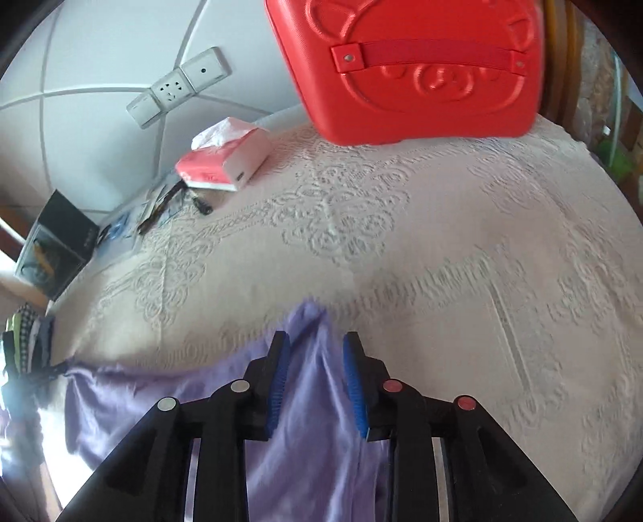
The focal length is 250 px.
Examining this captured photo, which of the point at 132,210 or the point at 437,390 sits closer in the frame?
the point at 437,390

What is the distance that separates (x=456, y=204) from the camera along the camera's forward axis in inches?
8.08

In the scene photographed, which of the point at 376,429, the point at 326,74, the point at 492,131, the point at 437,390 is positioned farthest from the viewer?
the point at 492,131

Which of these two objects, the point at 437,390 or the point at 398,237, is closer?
the point at 437,390

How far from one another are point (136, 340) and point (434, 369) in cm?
32.4

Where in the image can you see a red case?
(410, 68)

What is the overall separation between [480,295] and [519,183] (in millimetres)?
157

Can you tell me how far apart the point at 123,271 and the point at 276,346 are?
0.368 metres

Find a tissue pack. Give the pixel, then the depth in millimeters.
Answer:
(225,161), 256 millimeters

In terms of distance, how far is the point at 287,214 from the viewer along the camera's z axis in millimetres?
255

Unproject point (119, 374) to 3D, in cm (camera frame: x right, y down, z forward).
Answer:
(-24.7, 12.6, 21.6)

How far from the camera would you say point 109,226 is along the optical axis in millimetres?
397

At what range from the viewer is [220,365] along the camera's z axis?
0.647 ft

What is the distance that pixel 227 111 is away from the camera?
47.1 cm

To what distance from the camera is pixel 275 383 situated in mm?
84

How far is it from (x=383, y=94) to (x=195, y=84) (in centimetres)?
46.0

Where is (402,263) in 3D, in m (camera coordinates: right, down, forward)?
(0.071, -0.008, 0.196)

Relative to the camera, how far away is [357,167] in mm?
260

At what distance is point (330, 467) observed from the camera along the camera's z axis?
13.2 cm
